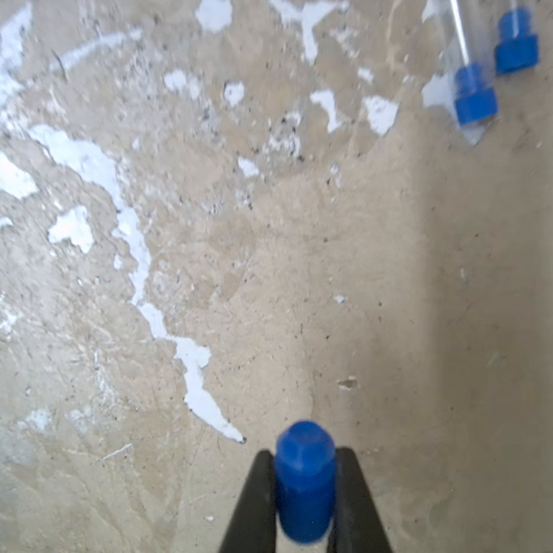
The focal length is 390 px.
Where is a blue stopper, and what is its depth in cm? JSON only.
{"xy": [306, 447], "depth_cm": 8.4}
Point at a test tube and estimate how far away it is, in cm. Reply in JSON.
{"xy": [467, 53], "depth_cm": 16.3}
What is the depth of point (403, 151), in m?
0.165
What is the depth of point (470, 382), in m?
0.189
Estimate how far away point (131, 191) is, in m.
0.148
